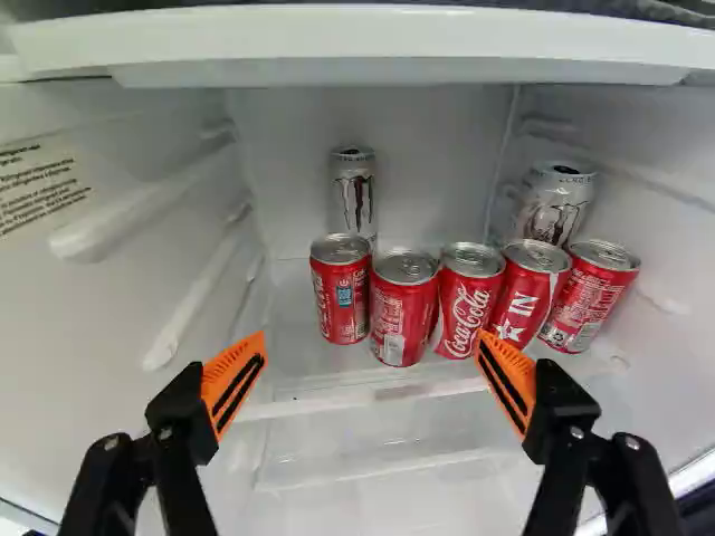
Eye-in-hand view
Check whether the distance from the camera to the spot at (601, 364) exceeds 10 centimetres. True or false?
True

Depth reading at the spot at (148, 511), in cm? No need to be exact. Spell it out.
Fifteen centimetres

Which is closer: the spot at (255, 470), the spot at (593, 231)?
The spot at (593, 231)

Could you estimate how far the spot at (343, 213) is from the camera, in cm? No need to be exact. Spell it out.
Thirty-five centimetres

Which one is less deep in the scene, the spot at (531, 292) or the spot at (536, 142)?
The spot at (531, 292)

